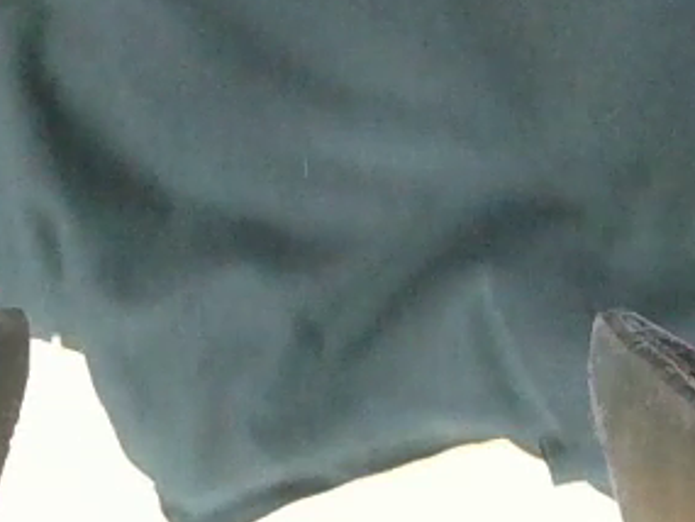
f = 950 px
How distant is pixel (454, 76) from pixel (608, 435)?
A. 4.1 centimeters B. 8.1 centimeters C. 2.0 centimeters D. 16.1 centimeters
B.

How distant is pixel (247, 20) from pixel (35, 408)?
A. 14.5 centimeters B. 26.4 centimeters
A.

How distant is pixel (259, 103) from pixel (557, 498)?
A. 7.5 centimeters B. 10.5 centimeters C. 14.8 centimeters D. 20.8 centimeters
C.

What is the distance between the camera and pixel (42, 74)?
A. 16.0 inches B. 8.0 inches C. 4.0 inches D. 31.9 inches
B.

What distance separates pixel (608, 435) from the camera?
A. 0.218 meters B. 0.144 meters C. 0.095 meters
B.

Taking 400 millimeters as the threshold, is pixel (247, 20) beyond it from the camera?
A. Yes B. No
B.

